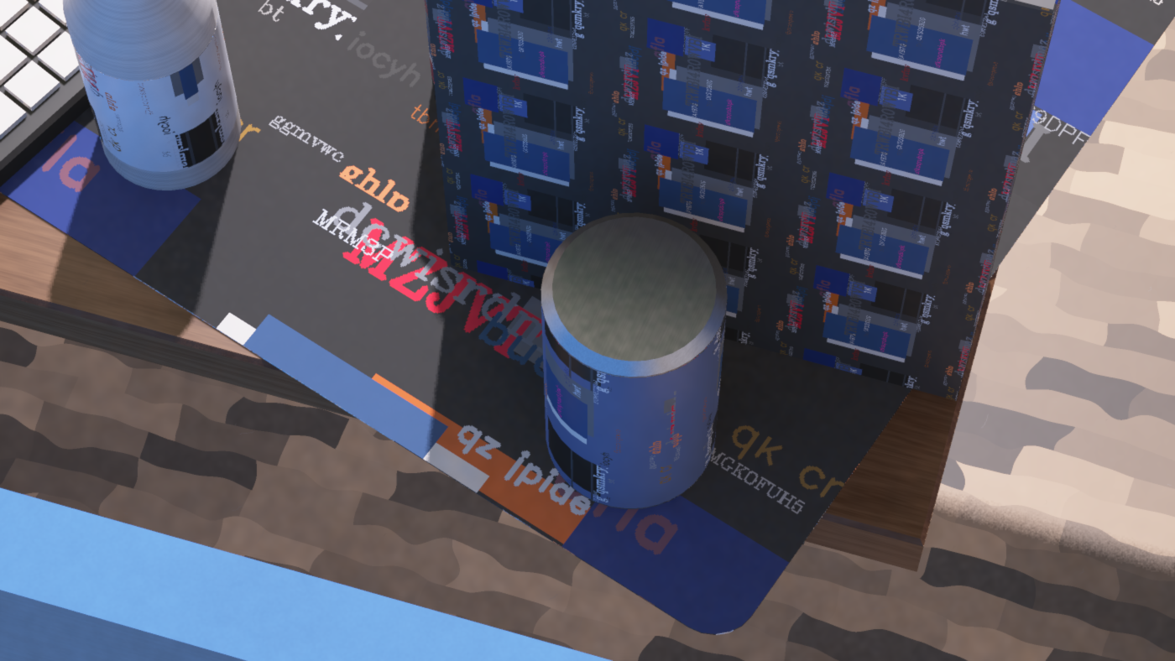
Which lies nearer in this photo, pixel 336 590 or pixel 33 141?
pixel 336 590

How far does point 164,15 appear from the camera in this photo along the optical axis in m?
1.082

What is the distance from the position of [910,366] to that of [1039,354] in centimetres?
83.0

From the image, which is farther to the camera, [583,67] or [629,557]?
[629,557]

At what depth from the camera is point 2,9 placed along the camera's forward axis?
3.921 feet

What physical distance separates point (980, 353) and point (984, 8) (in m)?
1.047

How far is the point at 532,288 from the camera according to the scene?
3.783ft

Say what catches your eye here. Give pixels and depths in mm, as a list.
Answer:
- can (632, 358): 1001 mm

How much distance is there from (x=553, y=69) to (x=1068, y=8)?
1.000ft

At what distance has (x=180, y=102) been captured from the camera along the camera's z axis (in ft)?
3.677

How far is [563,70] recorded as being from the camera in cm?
100.2

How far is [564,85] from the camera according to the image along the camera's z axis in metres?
1.010

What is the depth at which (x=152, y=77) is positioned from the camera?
1099 mm

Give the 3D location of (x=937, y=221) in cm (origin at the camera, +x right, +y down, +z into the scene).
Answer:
(12.4, -3.8, 101.5)

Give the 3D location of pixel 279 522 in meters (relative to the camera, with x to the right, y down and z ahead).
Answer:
(-0.200, 0.125, 1.872)

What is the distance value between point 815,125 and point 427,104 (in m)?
0.255

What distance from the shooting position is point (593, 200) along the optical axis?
3.529 ft

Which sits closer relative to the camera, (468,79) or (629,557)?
(468,79)
